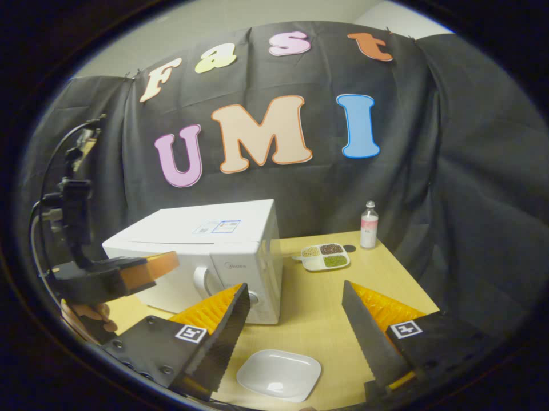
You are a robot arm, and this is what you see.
Query: Say which is nearer to the lens: the pale curved door handle near (202,281) or point (389,182).
Result: pale curved door handle near (202,281)
Query: How far apart, point to point, are the white microwave oven near (201,251) and the pale curved door handle near (202,281)? (Unit: centimetres) Digits only.
Result: 5.7
Query: Camera-to-small bottle near (368,225) range? (Unit: centimetres) Digits only.
Result: 56.1
Query: From the camera, how far is point (439,235)? (Unit: centimetres) Digits only.
Result: 59.9
Query: I need to know: is the white microwave oven near (201,251) over 18 cm from the camera?
Result: Yes
Query: Tell me the distance from the viewpoint to point (242,279). (Unit: centimetres) Digits only.
Result: 27.7
Query: the depth at point (281,159)? (Unit: centimetres) Digits only.
Result: 66.8
